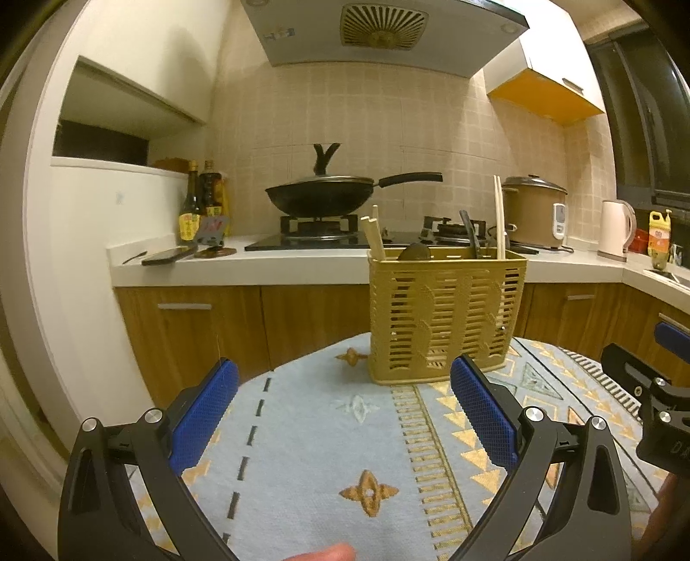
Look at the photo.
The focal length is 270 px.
[request] At what distance from the camera does the patterned tablecloth located at [311, 440] appear? (Unit: cm)
[reply] around 21.3 cm
[request] At what distance from the camera does the tan slotted utensil basket located at [446, 315] appear? (Unit: cm)
[reply] around 26.3 cm
[request] At what distance from the camera does the dark spoon bowl located at [414, 253] appear? (Unit: cm)
[reply] around 24.3 cm
[request] At what distance from the camera does the phone located at [166, 256] appear? (Unit: cm)
[reply] around 46.1 cm
